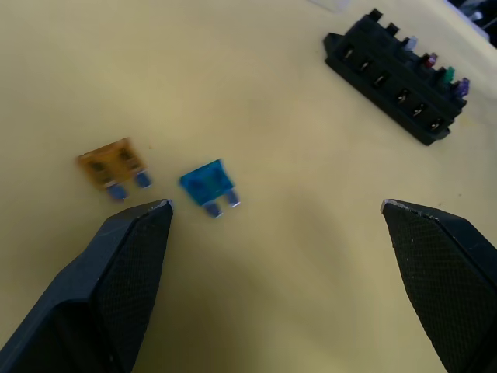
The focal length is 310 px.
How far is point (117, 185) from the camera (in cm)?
9.9
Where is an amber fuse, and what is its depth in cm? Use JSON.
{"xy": [113, 165], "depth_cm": 9.9}
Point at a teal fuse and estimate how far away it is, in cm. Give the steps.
Position in the image: (208, 183)
Edge pixels: (198, 167), (221, 213)
Apparent span = √((221 - 198)² + (213 - 167)²) = 51 px
Actual span ≈ 1.8 cm
Depth = focal length × actual span / apparent span = 310 × 1.8 / 51 = 10.9 cm
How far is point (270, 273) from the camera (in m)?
0.11
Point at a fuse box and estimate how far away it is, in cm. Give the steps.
Position in the image: (396, 74)
Edge pixels: (348, 31), (454, 119)
Apparent span = √((454 - 348)² + (119 - 31)²) = 138 px
Actual span ≈ 9.3 cm
Depth = focal length × actual span / apparent span = 310 × 9.3 / 138 = 20.9 cm
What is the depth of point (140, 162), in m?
0.10
